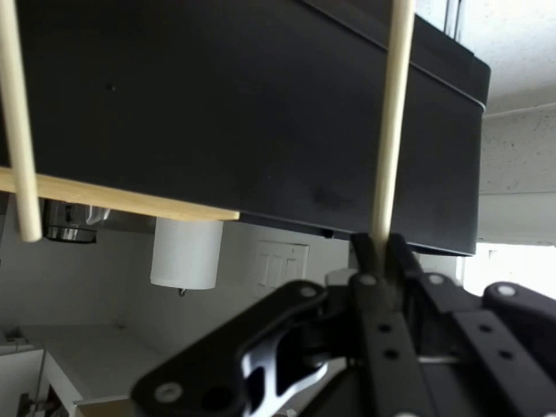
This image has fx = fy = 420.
| nearest pick (the point at (238, 237), the point at (306, 360)) | point at (306, 360) |
| the point at (48, 79) observed depth (millimeters) | 139 |
| Distance (the point at (188, 292), the point at (405, 273)) (millimeters) | 1106 |
| distance camera to the point at (413, 301) (millimeters) | 121 |
| the point at (405, 273) z distance from camera (millimeters) | 131 |
